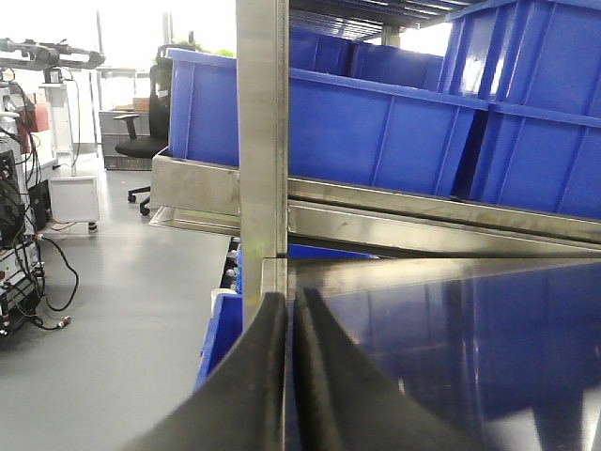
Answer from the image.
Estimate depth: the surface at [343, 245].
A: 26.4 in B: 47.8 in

A

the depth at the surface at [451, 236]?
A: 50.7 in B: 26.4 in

B

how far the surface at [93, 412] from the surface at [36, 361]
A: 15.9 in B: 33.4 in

A

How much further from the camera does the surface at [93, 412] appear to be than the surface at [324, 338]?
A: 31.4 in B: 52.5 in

B

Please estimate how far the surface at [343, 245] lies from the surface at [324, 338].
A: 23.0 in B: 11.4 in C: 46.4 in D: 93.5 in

A

